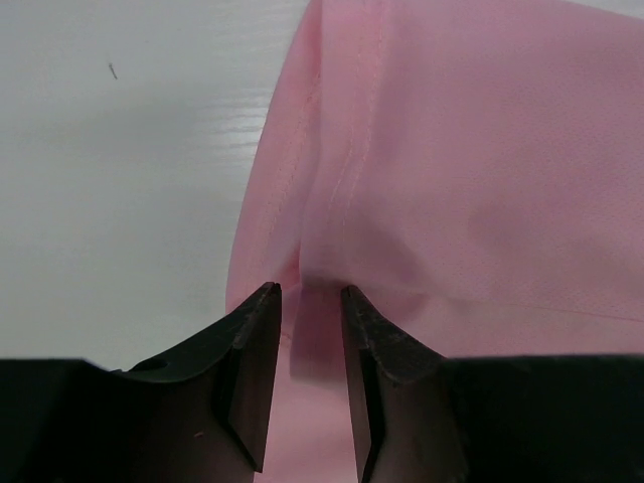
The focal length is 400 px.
1. From the jaws, how far left or right is the cloth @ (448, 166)?
Estimate: 1.9 inches right.
2. Along the gripper's forward direction, how far do the fingertips have left to the cloth?
The cloth: 1.0 inches.
